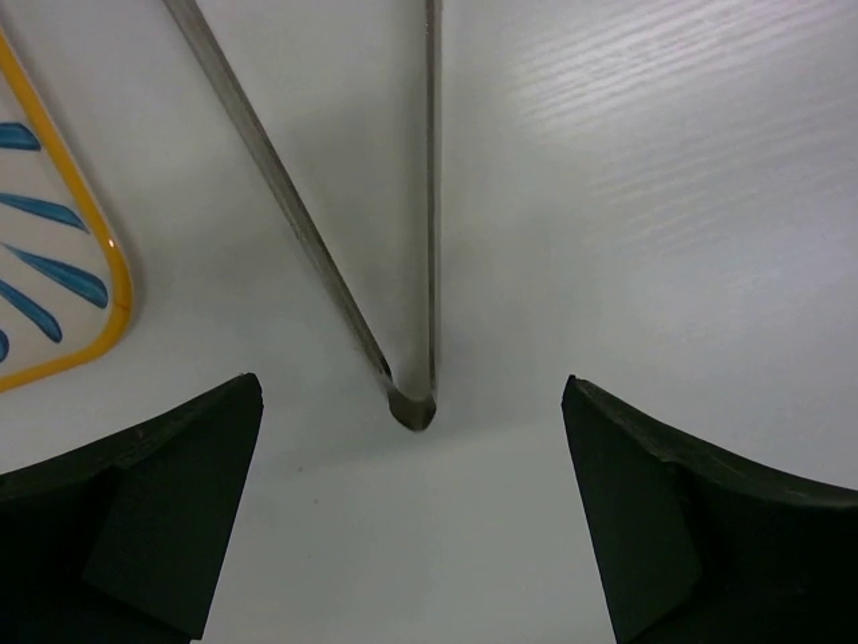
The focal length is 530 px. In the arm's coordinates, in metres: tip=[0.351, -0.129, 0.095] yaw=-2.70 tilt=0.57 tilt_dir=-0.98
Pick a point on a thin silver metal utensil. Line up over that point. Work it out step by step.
Thin silver metal utensil: at (416, 415)
Going straight down, the gripper lands at: (435, 308)
Offset right in the image ≈ -0.011 m
Offset up in the image ≈ -0.053 m
Image right, in the arm's axes = (cos(yaw), sin(yaw)) = (cos(-2.70), sin(-2.70)) = (-0.904, -0.427)
Image up, in the arm's axes = (-sin(yaw), cos(yaw)) = (0.427, -0.904)
Move = offset right × image right + offset up × image up = -0.011 × (-0.904, -0.427) + (-0.053) × (0.427, -0.904) = (-0.013, 0.053) m
New position = tip + move = (0.351, -0.129) + (-0.013, 0.053) = (0.338, -0.076) m
Length of the move = √((-0.013)² + 0.053²) = 0.055 m
Already lined up (within 0.02 m)? 0.055 ≥ 0.02, so no
